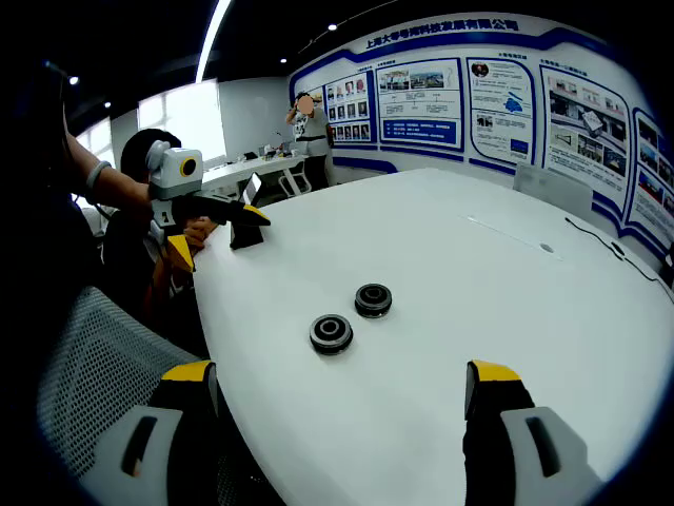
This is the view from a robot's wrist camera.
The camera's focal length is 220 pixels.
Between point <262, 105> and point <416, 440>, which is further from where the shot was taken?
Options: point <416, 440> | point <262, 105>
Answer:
point <262, 105>
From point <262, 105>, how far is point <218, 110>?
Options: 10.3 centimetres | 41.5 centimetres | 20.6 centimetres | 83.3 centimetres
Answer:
83.3 centimetres
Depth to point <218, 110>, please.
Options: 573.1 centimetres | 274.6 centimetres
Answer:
274.6 centimetres
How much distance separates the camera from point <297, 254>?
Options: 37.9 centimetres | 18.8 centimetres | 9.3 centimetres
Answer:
37.9 centimetres
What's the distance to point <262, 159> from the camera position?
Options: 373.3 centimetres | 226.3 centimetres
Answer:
226.3 centimetres
